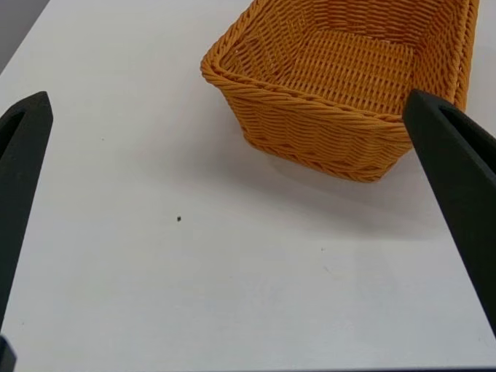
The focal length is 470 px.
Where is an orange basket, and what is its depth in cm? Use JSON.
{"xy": [353, 33], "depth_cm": 56.6}
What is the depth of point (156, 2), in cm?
64.3
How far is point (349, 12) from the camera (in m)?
0.558
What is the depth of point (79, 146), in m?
0.429
